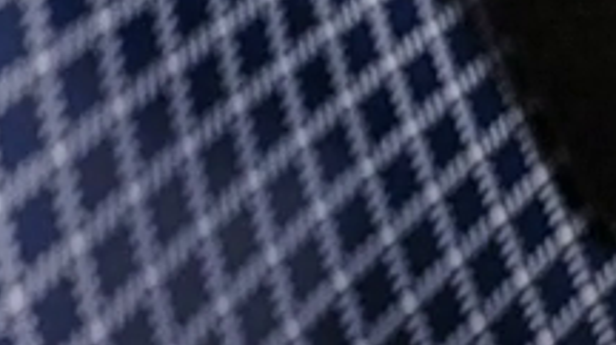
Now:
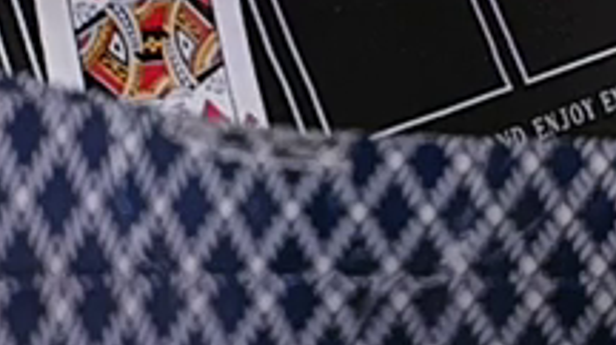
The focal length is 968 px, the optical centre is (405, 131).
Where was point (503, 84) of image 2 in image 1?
out of view
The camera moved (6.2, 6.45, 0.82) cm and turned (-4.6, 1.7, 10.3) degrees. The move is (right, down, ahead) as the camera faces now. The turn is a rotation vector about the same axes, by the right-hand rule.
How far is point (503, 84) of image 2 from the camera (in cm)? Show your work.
Match in image 1: out of view, so can't triangulate
Depth by eye ~ 32.3 cm
